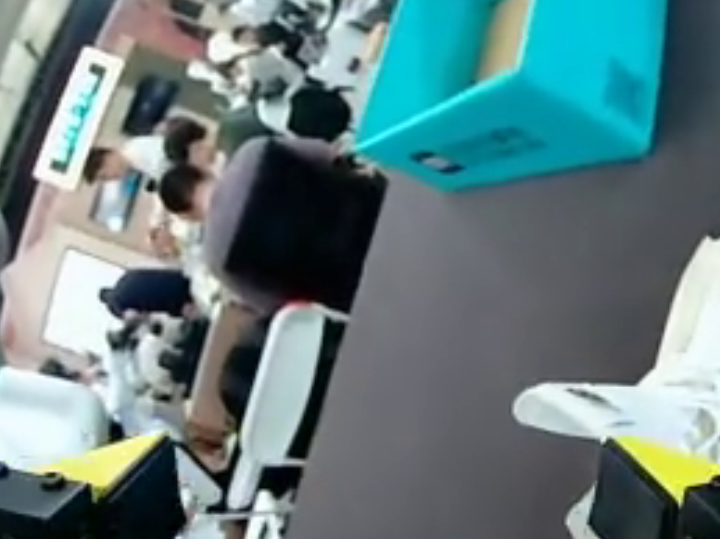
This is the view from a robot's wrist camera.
Depth comparison of the shoe @ (710, 384) and the spot at pixel (543, 462): the farther is the spot at pixel (543, 462).
Compared with the spot at pixel (643, 226), the spot at pixel (479, 140) is farther from the lens by 117 mm.
The spot at pixel (107, 509) is at a depth of 81 mm.
